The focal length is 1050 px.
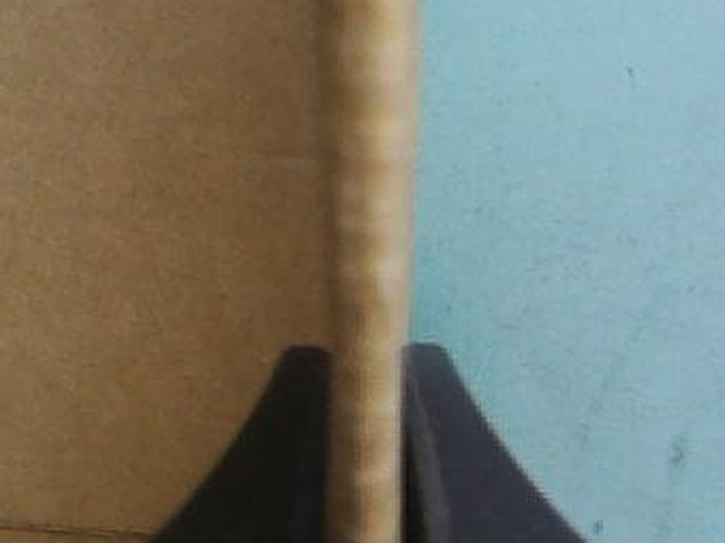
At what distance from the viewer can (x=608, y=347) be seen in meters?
0.393

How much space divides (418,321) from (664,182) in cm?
10.9

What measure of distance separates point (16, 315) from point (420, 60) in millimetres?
273

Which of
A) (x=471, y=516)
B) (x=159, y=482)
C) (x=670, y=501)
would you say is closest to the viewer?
(x=471, y=516)

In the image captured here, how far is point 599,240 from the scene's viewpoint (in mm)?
402

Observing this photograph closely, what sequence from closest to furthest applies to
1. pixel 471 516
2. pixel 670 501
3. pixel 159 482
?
1. pixel 471 516
2. pixel 159 482
3. pixel 670 501

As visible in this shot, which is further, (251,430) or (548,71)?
(548,71)

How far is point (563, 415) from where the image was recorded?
0.388m

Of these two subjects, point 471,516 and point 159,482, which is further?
point 159,482

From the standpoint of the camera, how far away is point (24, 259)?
0.174 metres

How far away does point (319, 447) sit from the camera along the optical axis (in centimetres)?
9.7

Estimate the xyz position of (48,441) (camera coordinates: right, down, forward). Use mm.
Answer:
(-53, 28, 184)

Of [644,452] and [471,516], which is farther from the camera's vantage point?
[644,452]

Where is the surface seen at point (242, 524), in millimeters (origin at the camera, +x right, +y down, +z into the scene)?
(-9, 19, 84)

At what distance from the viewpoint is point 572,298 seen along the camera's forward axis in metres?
0.397

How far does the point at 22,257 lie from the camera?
0.174 metres

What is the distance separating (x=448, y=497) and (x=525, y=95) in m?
0.343

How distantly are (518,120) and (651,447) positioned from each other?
13.1 cm

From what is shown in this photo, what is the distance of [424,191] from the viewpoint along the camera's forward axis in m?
0.410

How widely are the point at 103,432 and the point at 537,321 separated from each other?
0.240m

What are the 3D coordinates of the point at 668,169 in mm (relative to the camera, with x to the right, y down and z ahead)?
(117, -39, 406)

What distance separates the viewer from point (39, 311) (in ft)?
0.580
